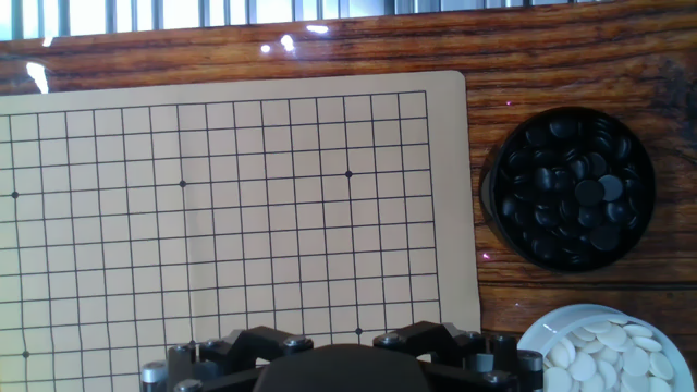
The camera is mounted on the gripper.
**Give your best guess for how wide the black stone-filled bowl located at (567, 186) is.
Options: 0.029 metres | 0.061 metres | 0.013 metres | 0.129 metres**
0.129 metres

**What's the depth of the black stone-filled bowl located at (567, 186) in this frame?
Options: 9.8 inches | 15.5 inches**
15.5 inches

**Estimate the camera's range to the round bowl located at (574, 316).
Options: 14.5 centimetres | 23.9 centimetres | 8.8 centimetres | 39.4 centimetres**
39.4 centimetres

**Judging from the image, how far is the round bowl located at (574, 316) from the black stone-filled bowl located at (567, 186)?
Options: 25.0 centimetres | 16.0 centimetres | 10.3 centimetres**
10.3 centimetres

